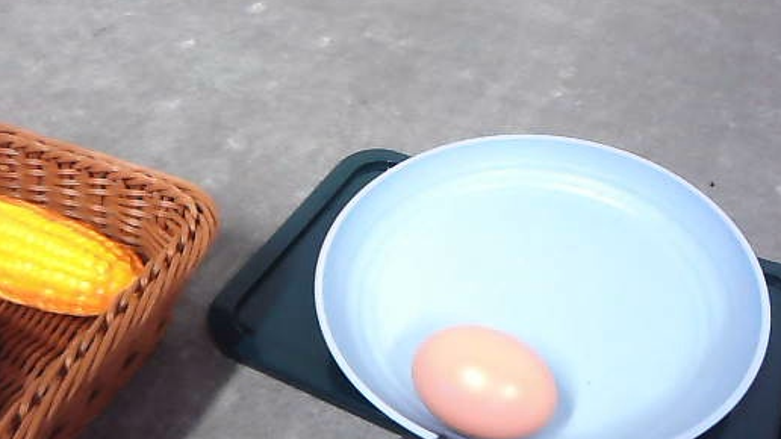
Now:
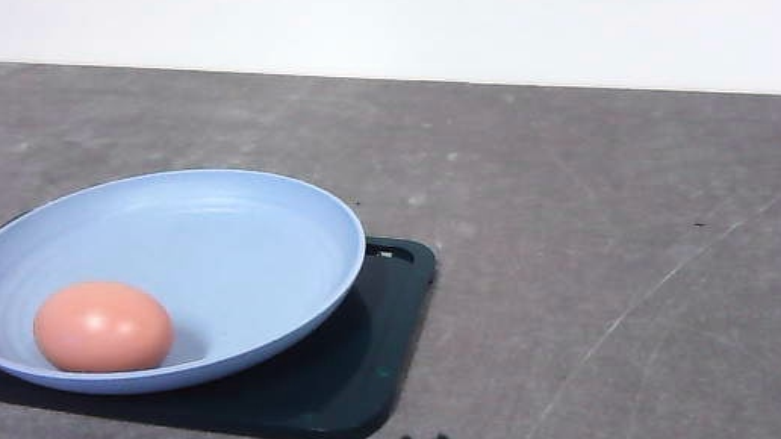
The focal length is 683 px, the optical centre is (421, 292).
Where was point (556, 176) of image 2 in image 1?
out of view
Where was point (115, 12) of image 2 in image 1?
out of view
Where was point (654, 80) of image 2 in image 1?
out of view
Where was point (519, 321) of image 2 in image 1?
out of view
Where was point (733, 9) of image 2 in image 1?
out of view
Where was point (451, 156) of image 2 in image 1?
out of view
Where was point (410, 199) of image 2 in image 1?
[779, 186]
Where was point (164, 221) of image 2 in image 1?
[502, 197]
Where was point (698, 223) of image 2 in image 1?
out of view
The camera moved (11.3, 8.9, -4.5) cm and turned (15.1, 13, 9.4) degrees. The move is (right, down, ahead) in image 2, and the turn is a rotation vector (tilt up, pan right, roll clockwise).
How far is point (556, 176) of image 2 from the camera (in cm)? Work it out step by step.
Same point in image 1: out of view, so can't triangulate
Depth ≈ 50.9 cm
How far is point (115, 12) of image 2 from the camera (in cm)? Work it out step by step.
Same point in image 1: out of view, so can't triangulate
Depth ≈ 70.8 cm
